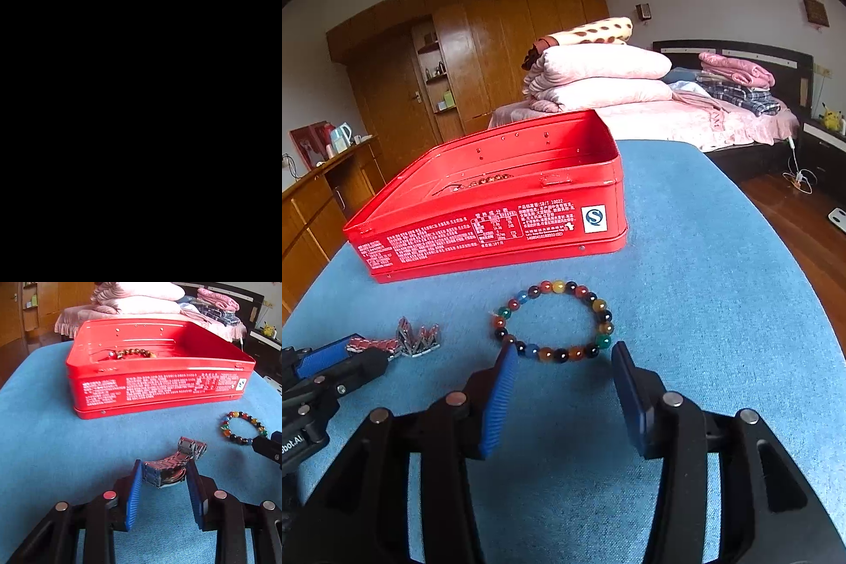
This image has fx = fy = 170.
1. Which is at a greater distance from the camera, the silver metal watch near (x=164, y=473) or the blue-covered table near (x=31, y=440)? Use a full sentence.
Of the silver metal watch near (x=164, y=473) and the blue-covered table near (x=31, y=440), the camera is farther from the blue-covered table.
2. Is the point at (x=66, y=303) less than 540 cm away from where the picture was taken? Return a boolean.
true
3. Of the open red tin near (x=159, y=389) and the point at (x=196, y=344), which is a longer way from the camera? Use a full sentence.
Of the open red tin near (x=159, y=389) and the point at (x=196, y=344), the one with the larger depth is the point at (x=196, y=344).
